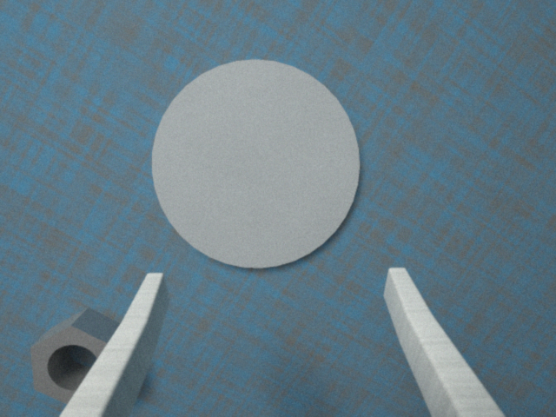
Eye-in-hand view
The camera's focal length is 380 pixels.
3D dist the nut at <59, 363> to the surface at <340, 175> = 17 centimetres
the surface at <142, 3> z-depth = 18 centimetres
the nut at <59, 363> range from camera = 19 centimetres
